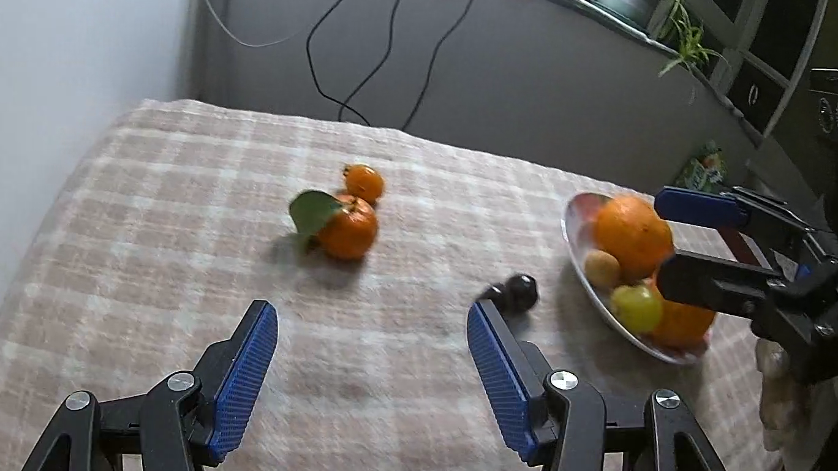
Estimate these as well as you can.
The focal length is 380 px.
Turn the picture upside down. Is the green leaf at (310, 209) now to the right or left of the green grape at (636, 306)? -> right
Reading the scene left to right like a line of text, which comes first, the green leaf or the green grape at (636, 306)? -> the green leaf
